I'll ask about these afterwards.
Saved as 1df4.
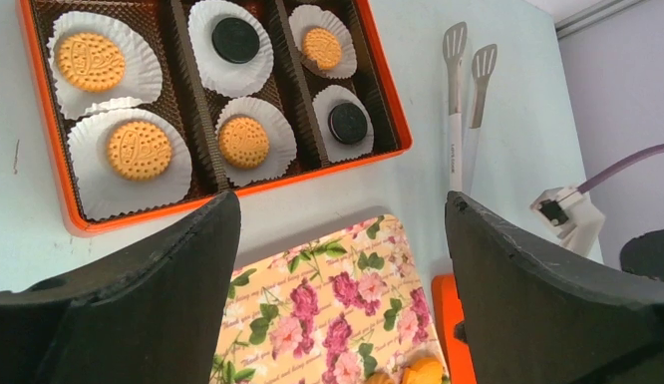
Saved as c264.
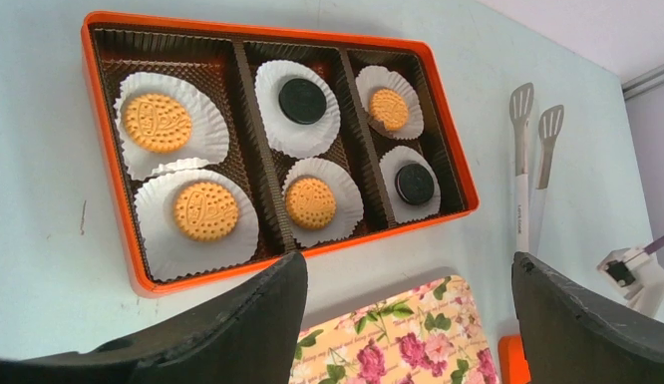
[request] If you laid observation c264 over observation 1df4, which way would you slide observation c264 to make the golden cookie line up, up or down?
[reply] up
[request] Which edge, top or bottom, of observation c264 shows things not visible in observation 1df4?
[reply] top
